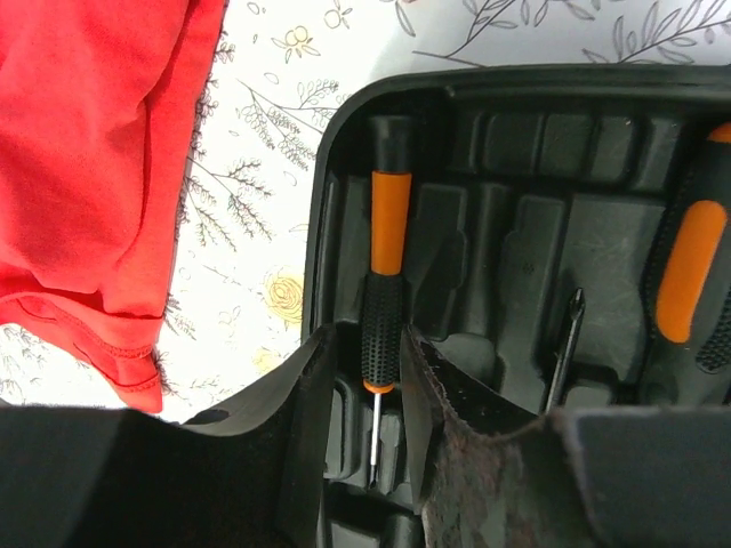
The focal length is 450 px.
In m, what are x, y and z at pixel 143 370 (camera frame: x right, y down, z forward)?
(-0.113, 0.046, 0.222)

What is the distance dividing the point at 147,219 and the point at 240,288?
4.7cm

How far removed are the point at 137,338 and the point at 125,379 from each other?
0.024m

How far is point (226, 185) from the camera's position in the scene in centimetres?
18.4

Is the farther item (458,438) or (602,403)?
(602,403)

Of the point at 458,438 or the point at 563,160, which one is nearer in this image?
the point at 458,438

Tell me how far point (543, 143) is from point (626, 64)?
2.8 cm

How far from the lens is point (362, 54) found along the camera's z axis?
5.91 inches

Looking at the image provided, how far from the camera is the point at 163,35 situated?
14.7 centimetres

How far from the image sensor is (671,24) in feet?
0.399

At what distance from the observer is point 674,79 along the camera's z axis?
0.103 metres

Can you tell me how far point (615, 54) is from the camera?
128 millimetres

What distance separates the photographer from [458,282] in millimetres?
142

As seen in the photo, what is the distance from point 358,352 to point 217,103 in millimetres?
110

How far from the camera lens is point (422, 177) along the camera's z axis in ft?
0.448

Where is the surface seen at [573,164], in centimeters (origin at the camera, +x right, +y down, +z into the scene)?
(5.9, -3.3, 12.9)

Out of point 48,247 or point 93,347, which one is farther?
point 93,347
